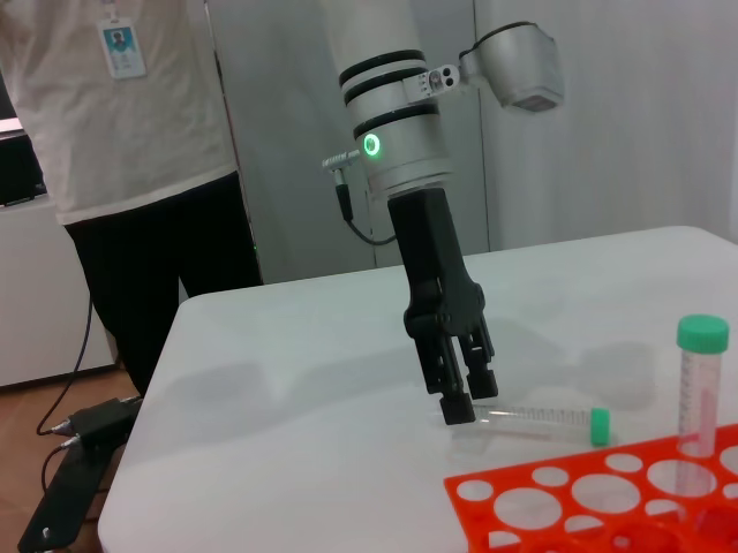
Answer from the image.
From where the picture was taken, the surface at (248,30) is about 189.3cm away.
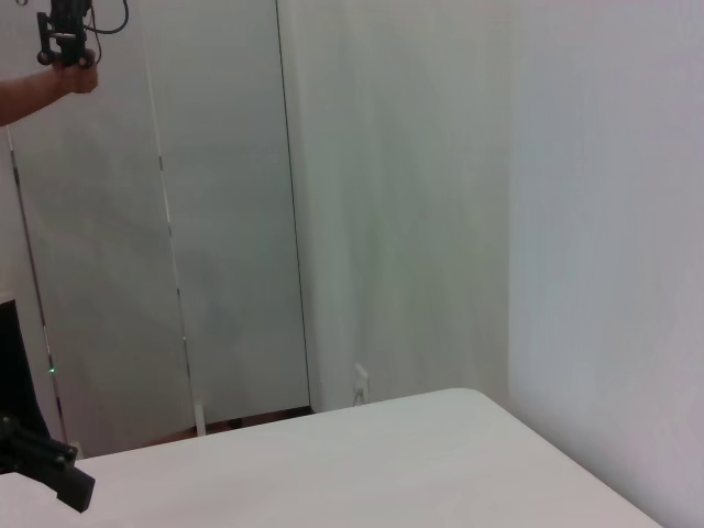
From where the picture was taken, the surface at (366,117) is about 114.0cm away.
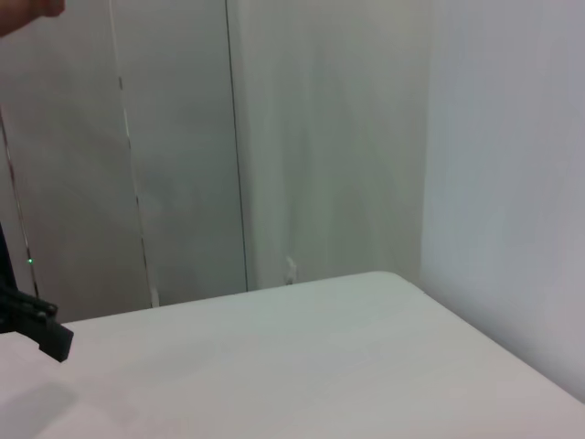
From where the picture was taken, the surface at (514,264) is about 58.0cm away.
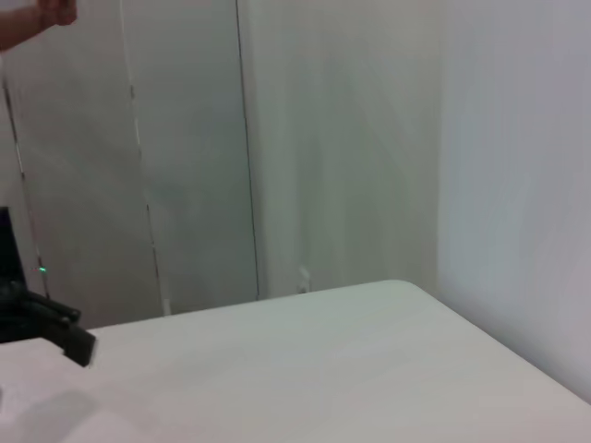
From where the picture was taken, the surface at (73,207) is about 182.2cm away.
